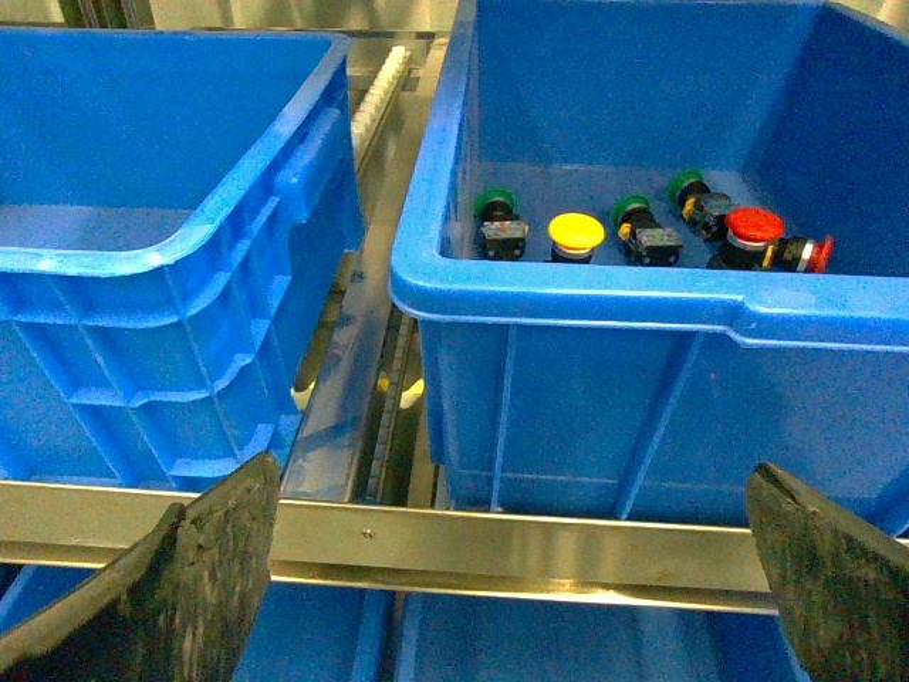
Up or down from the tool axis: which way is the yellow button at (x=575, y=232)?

down

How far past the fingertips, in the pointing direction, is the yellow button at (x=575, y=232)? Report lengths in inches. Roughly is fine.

13 inches

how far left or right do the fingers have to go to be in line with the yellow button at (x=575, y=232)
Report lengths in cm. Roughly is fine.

8 centimeters to the right

